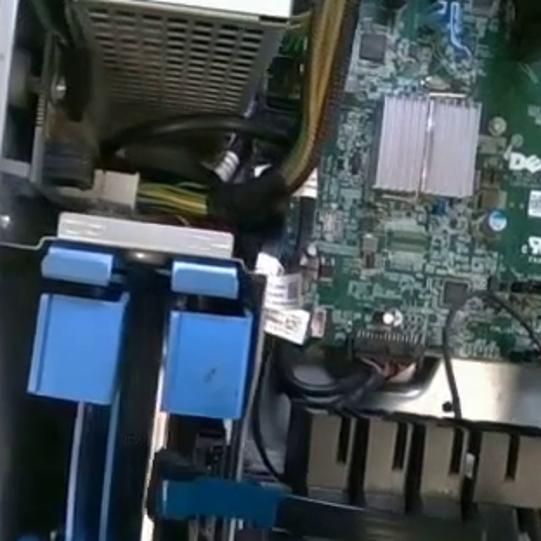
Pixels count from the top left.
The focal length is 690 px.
Determine whether the finned silver heatsink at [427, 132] must move left or right to become horizontally centred in the image.
left
Is the measured width of the finned silver heatsink below 3 centimetres?
no
